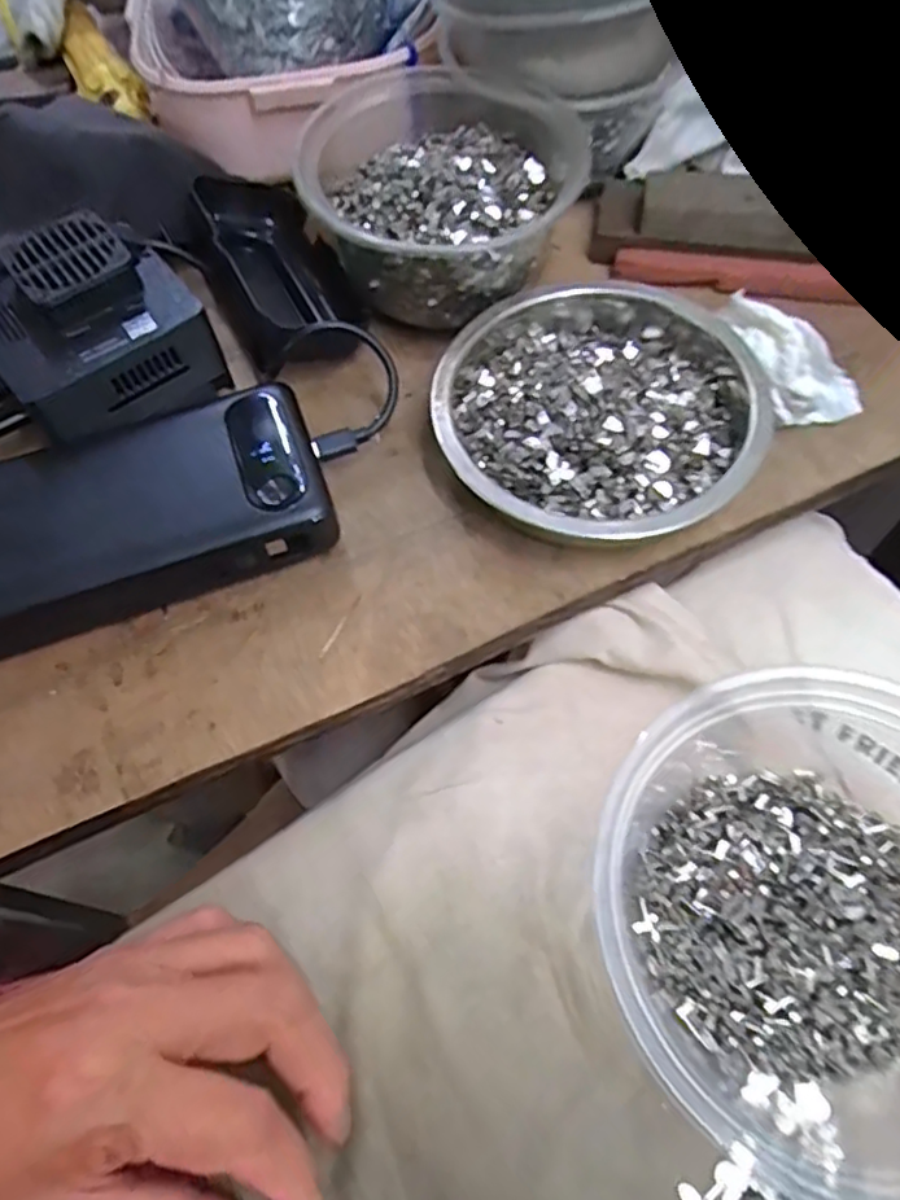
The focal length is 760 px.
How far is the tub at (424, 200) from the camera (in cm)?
32.7
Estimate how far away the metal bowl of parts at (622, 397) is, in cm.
29.9
